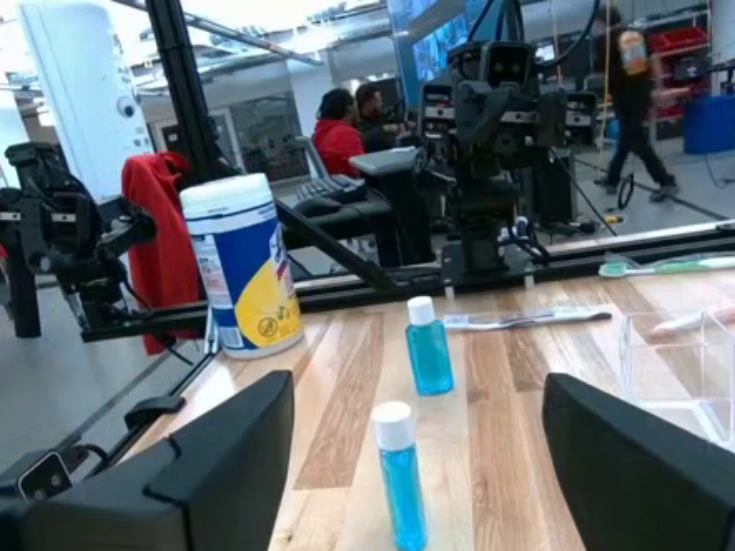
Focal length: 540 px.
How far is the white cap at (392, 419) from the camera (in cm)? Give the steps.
Real size ≈ 2.7 cm
Edges: (392, 402), (392, 450)
Apparent size = 450 - 402 = 48 px
Distance from the camera = focal length * real size / apparent size = 540 * 2.7 / 48 = 30.4 cm
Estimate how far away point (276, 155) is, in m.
5.23
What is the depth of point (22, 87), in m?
5.19
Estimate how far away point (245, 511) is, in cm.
7.8
